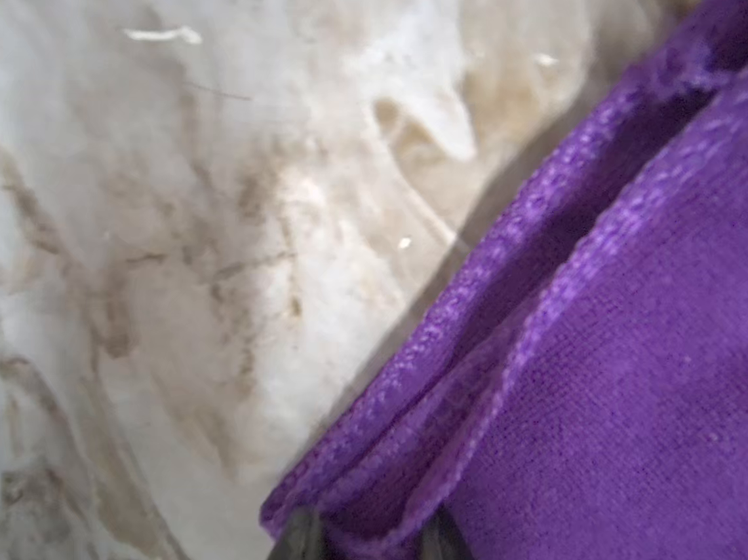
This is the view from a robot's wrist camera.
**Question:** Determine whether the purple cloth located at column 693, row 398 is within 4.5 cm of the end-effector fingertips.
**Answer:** no

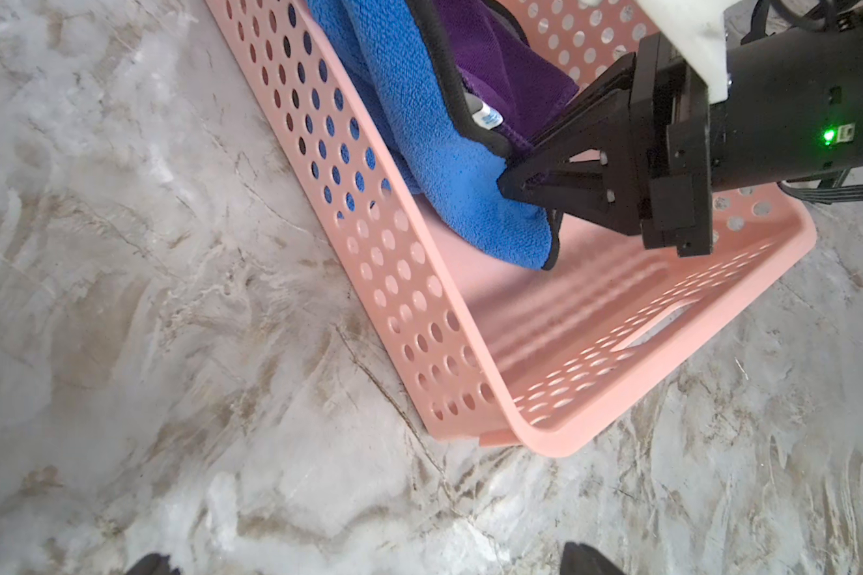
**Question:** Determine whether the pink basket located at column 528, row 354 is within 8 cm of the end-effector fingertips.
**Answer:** no

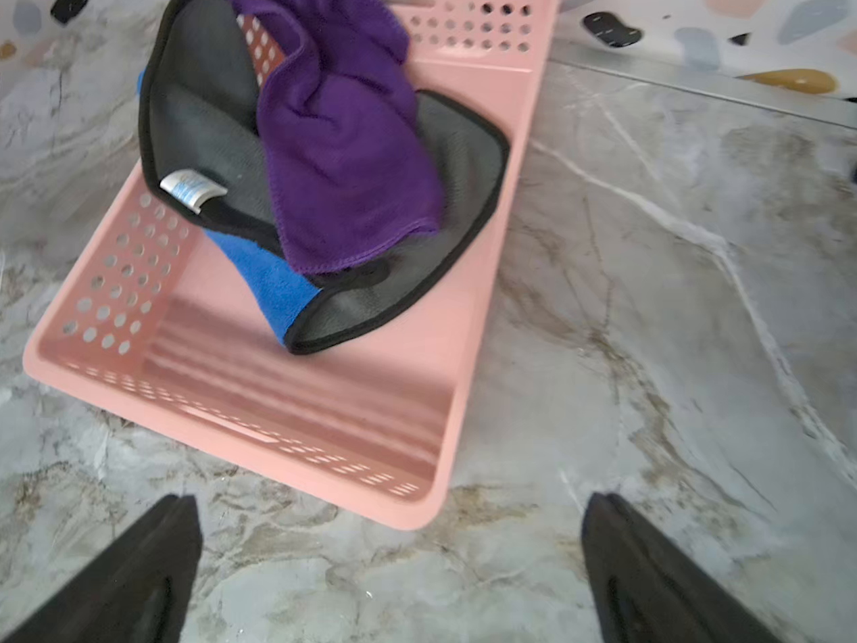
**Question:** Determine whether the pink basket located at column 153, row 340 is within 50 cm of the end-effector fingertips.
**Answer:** yes

